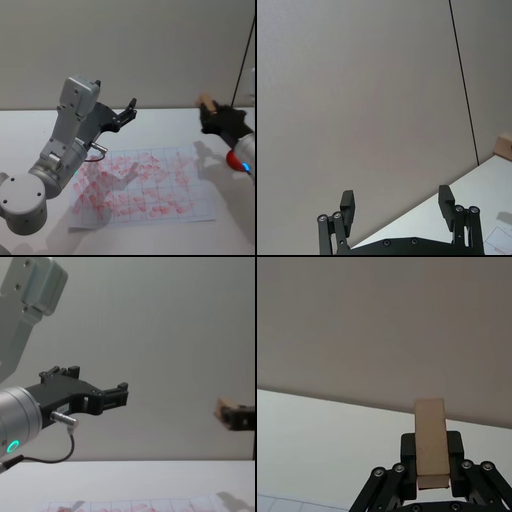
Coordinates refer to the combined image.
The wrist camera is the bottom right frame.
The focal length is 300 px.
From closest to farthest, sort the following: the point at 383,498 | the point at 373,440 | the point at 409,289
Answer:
the point at 383,498 → the point at 409,289 → the point at 373,440

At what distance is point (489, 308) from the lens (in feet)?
0.983

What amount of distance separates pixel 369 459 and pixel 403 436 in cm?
21.7

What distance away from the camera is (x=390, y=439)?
0.400 m

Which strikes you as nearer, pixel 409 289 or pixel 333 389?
pixel 409 289

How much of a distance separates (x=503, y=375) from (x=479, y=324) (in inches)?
2.98

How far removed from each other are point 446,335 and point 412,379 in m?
0.087

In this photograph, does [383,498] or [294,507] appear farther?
[294,507]

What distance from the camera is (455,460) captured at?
0.514 ft

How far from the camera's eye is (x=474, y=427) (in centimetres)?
39.4

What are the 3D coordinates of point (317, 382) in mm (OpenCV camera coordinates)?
(-102, -4, 471)

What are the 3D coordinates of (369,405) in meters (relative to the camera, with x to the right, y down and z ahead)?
(-0.022, 0.032, 0.463)

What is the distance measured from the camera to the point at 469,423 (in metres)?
0.401

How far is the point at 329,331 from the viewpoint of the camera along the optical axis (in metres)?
0.399

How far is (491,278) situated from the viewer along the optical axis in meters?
0.278

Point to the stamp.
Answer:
[430,436]

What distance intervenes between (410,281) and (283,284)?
166mm

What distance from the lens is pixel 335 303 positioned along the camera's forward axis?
36.7 centimetres
